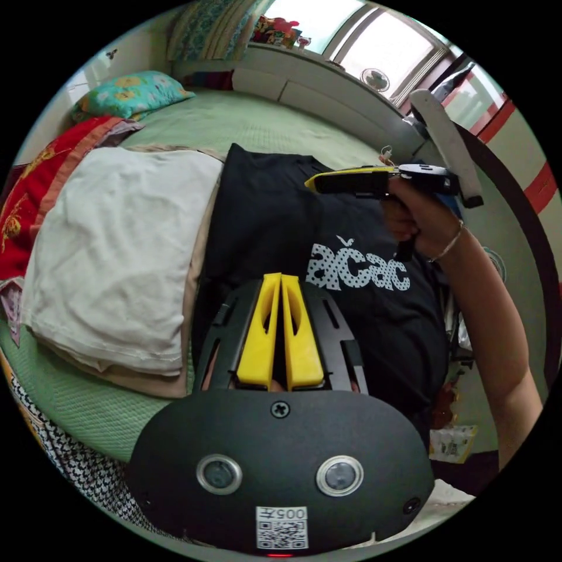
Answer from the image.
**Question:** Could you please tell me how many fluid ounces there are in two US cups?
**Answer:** There are 16 US fluid ounces in two US cups.

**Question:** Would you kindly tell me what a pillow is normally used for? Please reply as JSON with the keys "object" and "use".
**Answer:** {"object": "pillow", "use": "supporting the head while resting or sleeping"}

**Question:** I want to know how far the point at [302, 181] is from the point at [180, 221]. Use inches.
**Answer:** 13.8 inches.

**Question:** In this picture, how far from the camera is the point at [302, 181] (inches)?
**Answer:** 16.3 inches.

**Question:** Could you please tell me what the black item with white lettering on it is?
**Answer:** It is a black garment, which looks like a folded T-shirt.

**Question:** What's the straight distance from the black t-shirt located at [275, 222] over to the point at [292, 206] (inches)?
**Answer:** 3.0 inches.

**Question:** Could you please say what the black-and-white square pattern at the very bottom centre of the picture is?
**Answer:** A QR code label

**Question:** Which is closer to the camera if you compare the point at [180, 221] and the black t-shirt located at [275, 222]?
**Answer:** The point at [180, 221].

